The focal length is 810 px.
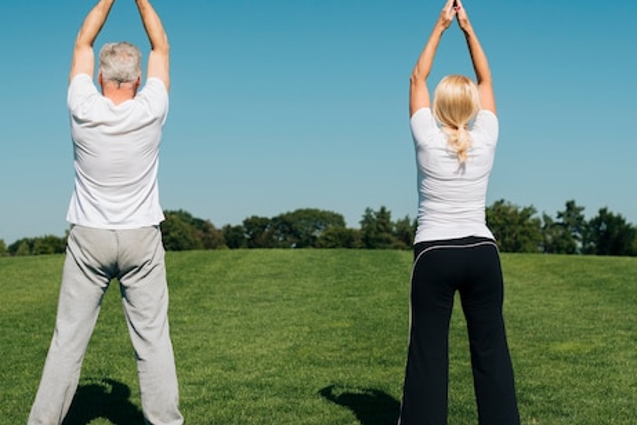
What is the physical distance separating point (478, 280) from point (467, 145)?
93cm

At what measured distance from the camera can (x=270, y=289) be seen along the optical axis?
18.7m

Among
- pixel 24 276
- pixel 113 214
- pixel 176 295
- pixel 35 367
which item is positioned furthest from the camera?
pixel 24 276

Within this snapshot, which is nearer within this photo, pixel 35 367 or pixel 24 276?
pixel 35 367

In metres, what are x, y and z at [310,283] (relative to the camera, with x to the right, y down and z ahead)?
(-0.20, 1.71, 19.54)

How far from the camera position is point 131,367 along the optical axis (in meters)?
9.83

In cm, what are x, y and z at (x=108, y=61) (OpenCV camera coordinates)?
(-143, -103, 548)

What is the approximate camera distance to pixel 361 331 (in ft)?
41.7

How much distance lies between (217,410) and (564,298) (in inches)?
452

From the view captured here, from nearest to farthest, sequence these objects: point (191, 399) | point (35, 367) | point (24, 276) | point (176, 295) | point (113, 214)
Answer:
1. point (113, 214)
2. point (191, 399)
3. point (35, 367)
4. point (176, 295)
5. point (24, 276)

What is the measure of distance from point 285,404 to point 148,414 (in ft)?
7.13

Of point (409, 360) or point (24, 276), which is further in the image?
point (24, 276)

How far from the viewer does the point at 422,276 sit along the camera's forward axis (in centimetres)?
565

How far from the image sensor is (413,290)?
5.73m

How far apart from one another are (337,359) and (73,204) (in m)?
5.45

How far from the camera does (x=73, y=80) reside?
5565mm

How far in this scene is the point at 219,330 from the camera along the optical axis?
42.7 ft

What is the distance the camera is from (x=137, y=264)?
554cm

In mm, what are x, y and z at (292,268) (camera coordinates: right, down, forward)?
(-743, 1577, 22882)

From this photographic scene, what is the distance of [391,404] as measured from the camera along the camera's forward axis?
773cm

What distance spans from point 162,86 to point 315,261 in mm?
19212

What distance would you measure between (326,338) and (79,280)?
6.78 metres

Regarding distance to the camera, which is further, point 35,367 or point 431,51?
point 35,367
